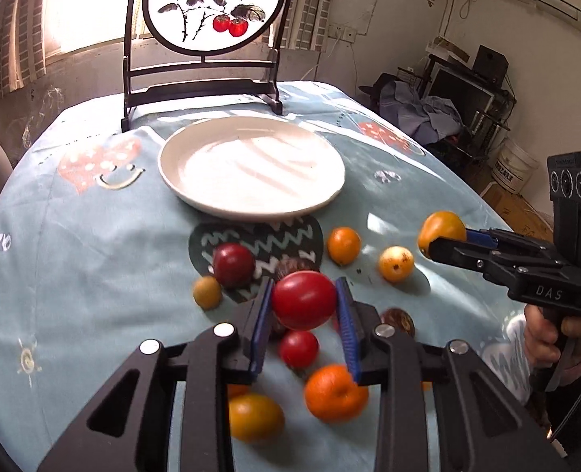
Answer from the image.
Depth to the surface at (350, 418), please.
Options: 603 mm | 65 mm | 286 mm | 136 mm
136 mm
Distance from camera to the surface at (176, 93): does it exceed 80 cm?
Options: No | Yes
No
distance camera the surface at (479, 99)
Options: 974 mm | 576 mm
974 mm
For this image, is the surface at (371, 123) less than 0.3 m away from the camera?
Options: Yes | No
No
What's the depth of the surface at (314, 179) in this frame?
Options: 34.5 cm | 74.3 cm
34.5 cm
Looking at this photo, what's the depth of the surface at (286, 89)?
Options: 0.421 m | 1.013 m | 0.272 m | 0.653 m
0.653 m
